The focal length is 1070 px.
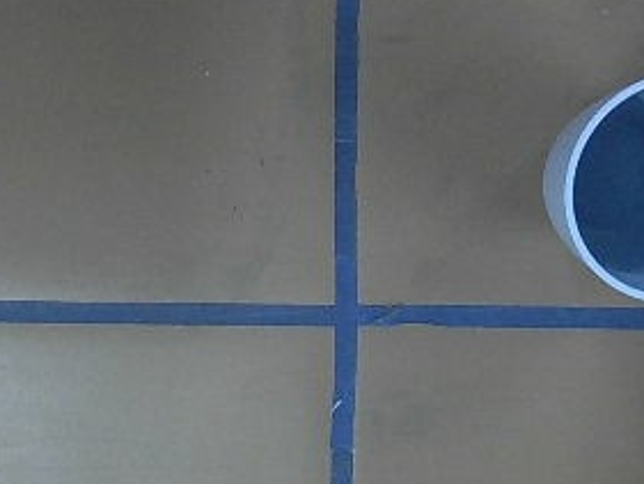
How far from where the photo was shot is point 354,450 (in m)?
0.48

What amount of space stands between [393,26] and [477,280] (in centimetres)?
11.5

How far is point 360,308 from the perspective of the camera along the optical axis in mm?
474

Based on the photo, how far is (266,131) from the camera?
1.534 feet

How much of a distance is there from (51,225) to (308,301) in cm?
11.7

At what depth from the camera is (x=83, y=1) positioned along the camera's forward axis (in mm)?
464

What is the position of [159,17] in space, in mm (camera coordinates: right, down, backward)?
(-69, -94, -464)

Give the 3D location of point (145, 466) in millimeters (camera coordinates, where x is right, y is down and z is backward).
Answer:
(-81, 103, -484)

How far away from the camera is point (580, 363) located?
47.4 cm

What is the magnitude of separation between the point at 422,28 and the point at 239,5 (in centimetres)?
7.8

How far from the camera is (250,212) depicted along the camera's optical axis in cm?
47.1

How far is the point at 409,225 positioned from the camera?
0.47m

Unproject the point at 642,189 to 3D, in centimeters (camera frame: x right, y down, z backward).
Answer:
(13.9, -2.3, -46.3)

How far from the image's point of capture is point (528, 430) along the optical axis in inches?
18.81

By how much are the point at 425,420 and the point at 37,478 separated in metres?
0.18

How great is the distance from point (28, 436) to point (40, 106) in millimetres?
148

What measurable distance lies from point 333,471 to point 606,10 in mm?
233

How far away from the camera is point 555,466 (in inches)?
18.86
